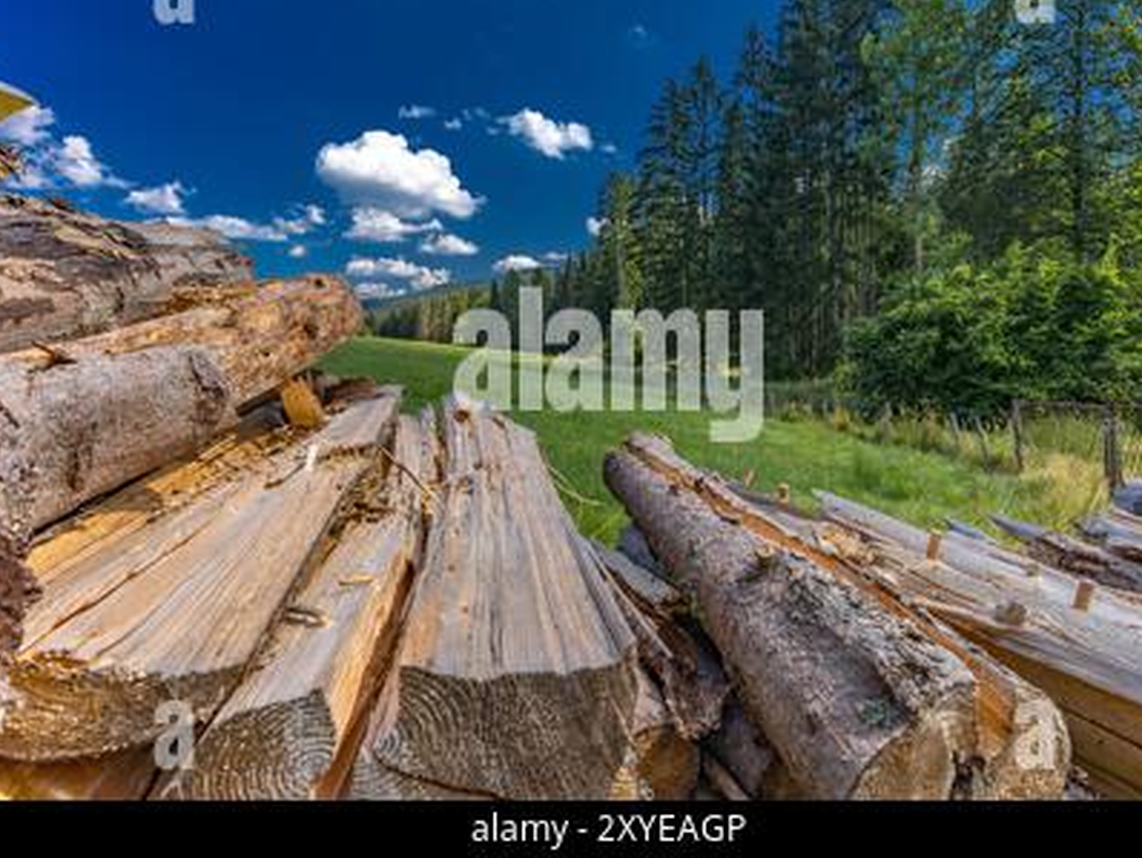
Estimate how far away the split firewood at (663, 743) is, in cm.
172.3
